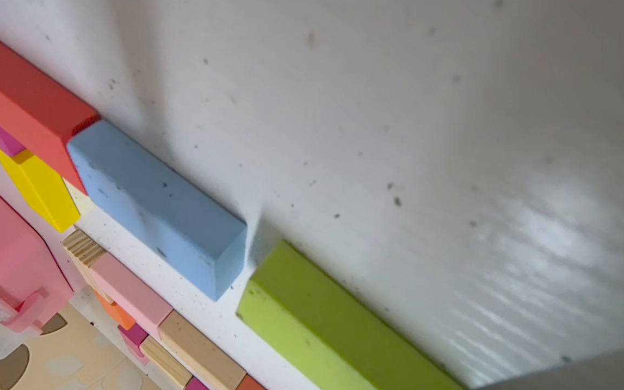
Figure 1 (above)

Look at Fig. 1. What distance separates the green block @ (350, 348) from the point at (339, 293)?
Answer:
I get 1.2 cm.
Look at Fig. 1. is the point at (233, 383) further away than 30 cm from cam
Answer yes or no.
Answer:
No.
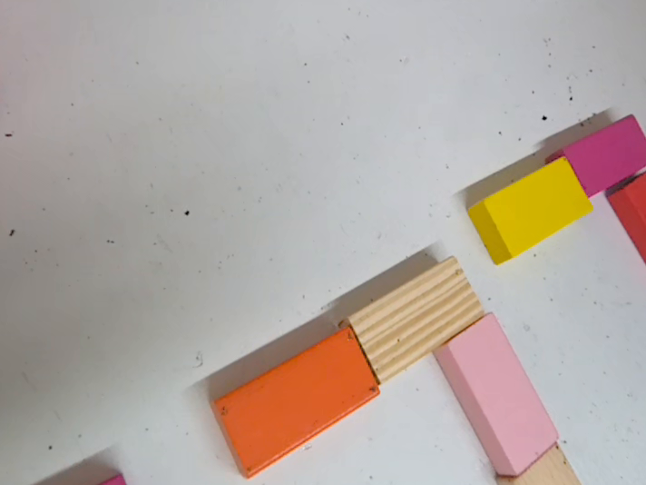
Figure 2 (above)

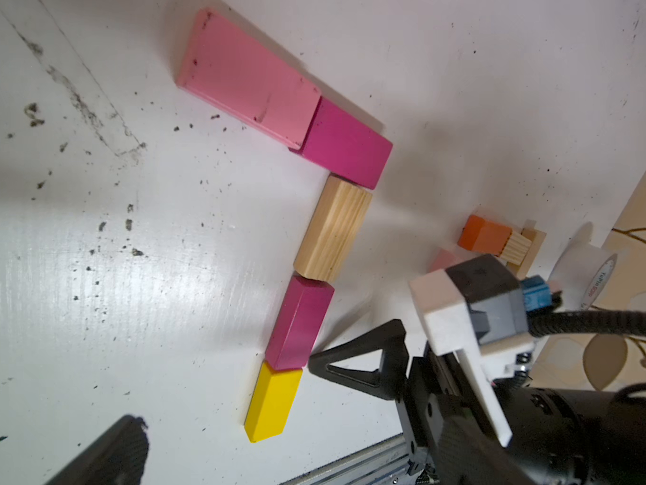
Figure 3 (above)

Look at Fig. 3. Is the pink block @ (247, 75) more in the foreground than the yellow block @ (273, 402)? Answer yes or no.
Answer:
Yes.
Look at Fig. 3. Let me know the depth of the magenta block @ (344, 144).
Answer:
It's about 17.6 cm away.
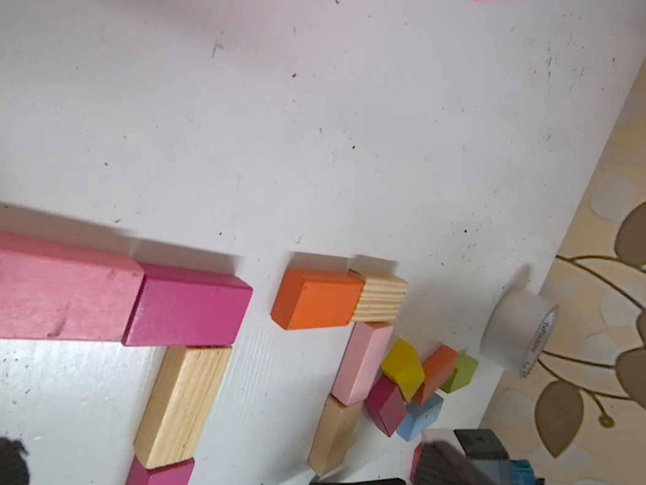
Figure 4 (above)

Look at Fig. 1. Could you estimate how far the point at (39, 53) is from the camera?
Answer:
The camera is 10.8 cm from the point at (39, 53).
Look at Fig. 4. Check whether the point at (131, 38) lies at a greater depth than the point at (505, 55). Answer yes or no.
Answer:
No.
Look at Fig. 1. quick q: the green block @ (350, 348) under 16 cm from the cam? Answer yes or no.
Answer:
Yes.
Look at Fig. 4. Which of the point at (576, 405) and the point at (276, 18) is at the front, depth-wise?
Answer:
It's the point at (276, 18).
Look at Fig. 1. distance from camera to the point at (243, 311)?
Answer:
Close to 9.8 cm.
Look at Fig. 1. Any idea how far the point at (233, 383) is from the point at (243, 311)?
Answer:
That's roughly 13.1 cm.
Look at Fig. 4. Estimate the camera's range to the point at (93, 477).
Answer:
Close to 17.5 cm.
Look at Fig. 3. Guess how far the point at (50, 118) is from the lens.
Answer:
It's roughly 11.0 cm from the lens.
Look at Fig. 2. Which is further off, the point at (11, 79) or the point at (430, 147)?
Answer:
It's the point at (430, 147).
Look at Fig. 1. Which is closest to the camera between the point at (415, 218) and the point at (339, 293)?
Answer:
The point at (415, 218) sits closer.
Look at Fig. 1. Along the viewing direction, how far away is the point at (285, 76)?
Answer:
Approximately 6.3 cm.
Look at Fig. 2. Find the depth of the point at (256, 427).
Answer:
Depth: 22.6 cm.
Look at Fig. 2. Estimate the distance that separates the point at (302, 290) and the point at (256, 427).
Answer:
The distance is about 5.9 cm.
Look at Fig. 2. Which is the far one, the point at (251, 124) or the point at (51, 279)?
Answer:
The point at (251, 124) sits farther back.
